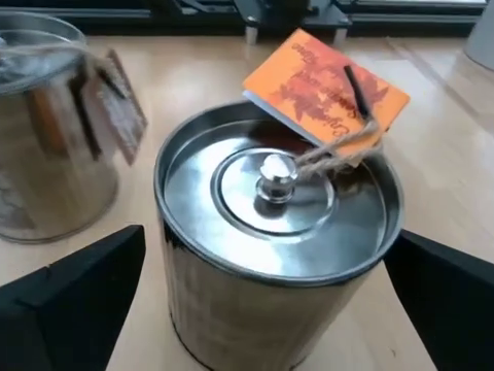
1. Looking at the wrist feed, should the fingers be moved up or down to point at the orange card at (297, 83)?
Up.
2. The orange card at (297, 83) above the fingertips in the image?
Yes.
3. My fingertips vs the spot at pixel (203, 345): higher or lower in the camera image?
Higher.
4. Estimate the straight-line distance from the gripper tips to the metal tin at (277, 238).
1.9 centimeters.
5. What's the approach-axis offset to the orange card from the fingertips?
2.0 centimeters.
